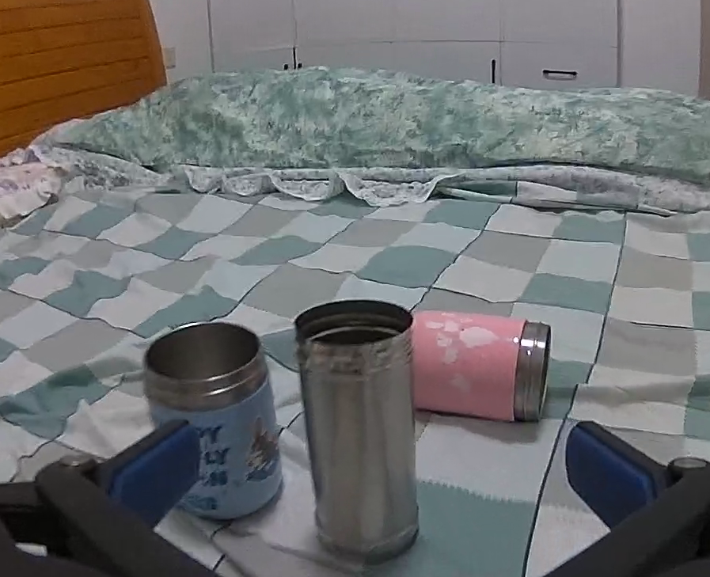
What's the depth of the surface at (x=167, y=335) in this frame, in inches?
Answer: 14.5
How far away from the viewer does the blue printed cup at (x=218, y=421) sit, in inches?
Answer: 12.8
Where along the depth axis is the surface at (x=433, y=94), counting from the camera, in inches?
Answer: 43.8
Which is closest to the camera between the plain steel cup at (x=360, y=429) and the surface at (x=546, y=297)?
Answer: plain steel cup at (x=360, y=429)
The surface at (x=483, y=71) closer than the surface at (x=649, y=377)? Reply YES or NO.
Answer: NO
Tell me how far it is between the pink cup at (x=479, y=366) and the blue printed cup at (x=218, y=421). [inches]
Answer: 7.5
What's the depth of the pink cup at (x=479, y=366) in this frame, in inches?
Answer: 16.4
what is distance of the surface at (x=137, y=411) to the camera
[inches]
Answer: 18.3
